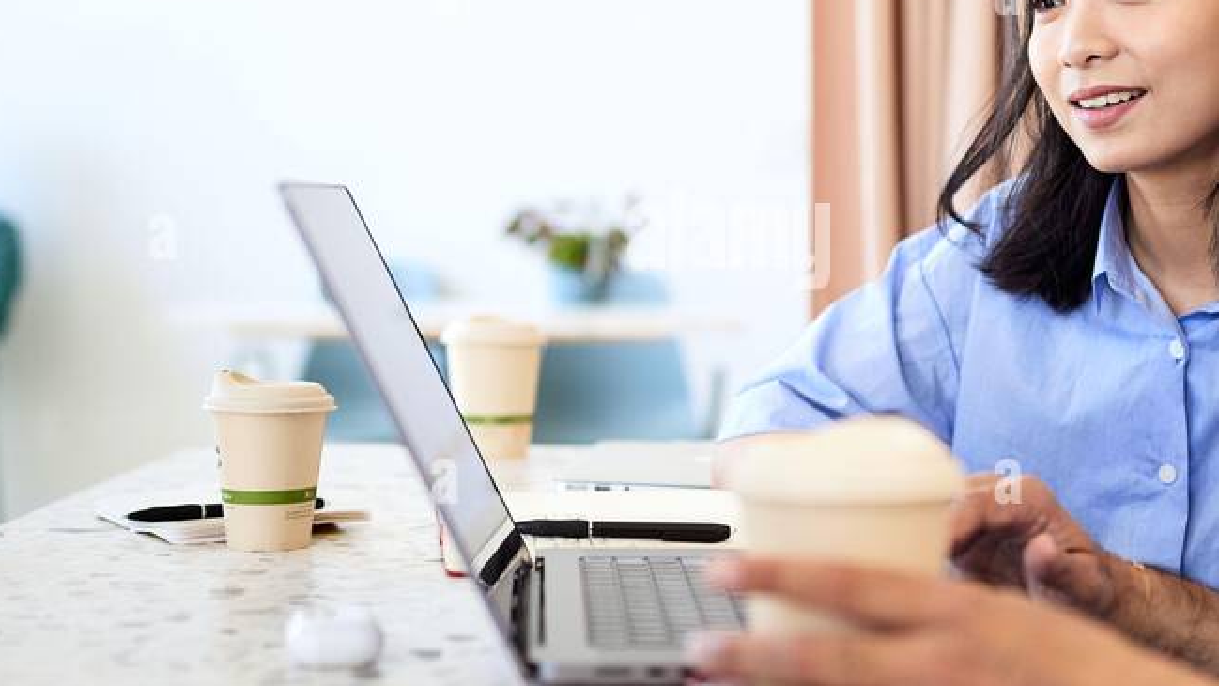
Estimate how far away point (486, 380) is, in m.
1.798
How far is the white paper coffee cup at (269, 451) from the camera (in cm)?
126.4
